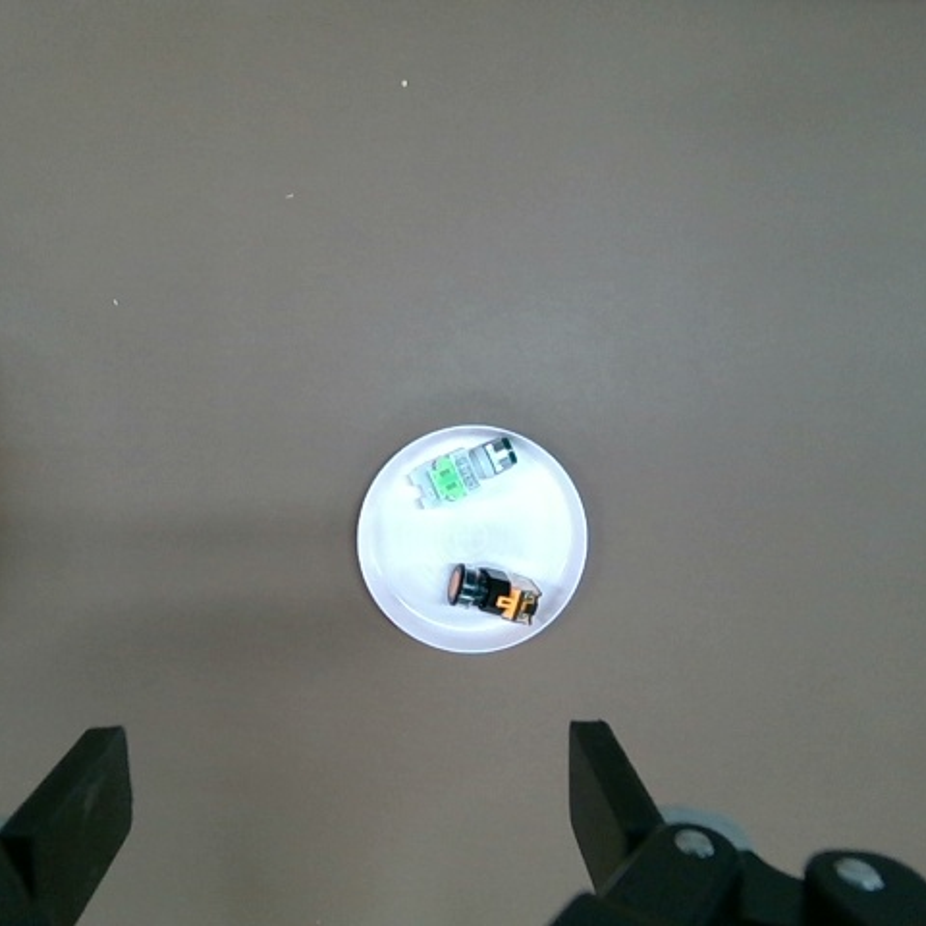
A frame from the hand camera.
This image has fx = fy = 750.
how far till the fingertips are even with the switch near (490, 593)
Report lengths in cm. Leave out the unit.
41.3
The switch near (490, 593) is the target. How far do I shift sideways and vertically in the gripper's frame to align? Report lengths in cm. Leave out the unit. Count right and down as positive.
8.8, 8.8
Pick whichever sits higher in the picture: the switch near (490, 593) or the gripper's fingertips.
the switch near (490, 593)
